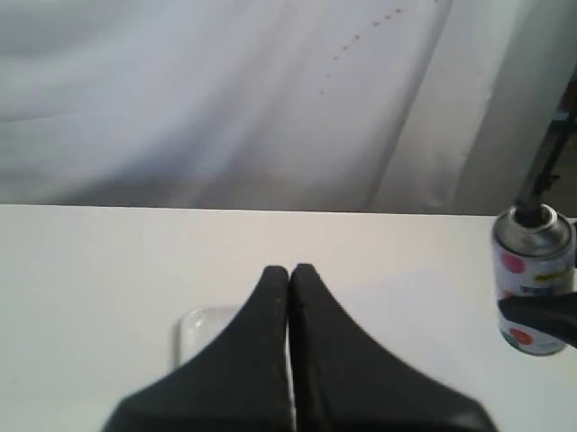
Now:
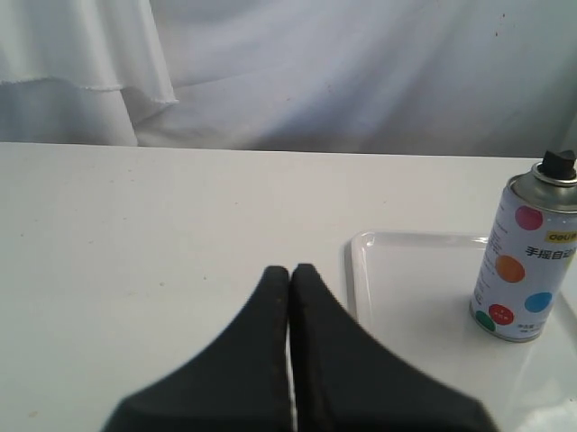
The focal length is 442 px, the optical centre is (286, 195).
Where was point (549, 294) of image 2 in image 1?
hidden
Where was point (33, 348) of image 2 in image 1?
out of view
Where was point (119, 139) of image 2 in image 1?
out of view
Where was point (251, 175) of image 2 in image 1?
[75, 242]
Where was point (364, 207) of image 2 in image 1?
[197, 275]
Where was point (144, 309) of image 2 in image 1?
out of view
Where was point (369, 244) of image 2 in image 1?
[198, 324]
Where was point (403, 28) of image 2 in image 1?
[239, 83]
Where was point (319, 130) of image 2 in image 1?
[160, 174]
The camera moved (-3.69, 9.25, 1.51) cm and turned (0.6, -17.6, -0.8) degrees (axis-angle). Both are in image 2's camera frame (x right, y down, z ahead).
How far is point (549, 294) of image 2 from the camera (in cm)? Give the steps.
Same point in image 1: hidden, so can't triangulate
Depth by eye: about 34.7 cm
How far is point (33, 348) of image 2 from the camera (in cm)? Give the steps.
Same point in image 1: out of view, so can't triangulate
Depth by eye: about 37.3 cm
